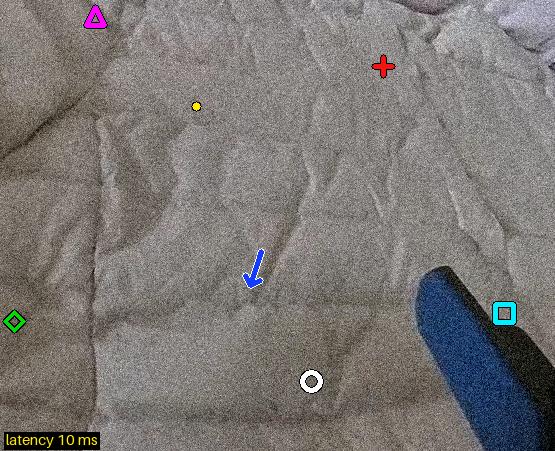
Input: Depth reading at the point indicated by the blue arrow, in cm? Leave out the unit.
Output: 18.5
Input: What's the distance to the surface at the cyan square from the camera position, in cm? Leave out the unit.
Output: 22.2
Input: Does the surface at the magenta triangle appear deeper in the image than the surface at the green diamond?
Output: Yes
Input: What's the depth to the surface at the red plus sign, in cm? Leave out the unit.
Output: 31.4
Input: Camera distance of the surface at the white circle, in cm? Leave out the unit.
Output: 17.0
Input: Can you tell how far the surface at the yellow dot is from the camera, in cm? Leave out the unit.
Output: 22.8
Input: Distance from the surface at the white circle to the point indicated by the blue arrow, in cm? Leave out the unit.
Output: 4.2
